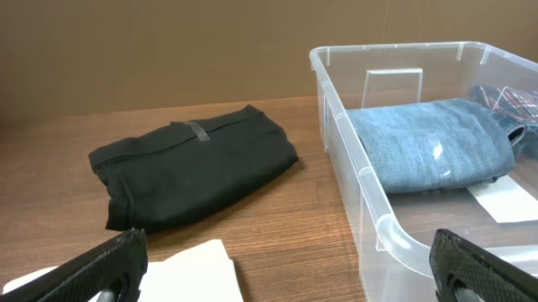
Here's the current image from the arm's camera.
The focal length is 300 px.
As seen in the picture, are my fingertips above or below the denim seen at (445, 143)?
below
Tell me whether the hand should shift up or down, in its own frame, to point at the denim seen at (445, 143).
down
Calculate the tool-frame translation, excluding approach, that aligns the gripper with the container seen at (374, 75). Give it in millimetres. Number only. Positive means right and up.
(130, -42)
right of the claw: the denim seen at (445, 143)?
yes
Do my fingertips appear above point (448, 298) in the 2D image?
yes
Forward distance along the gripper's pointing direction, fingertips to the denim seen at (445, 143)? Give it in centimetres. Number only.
23.7
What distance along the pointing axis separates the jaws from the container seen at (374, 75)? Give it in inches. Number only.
15.5
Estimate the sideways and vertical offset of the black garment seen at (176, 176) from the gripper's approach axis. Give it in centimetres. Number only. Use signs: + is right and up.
(-13.4, -11.7)
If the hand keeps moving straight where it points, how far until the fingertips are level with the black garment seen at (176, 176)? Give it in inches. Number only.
8.6
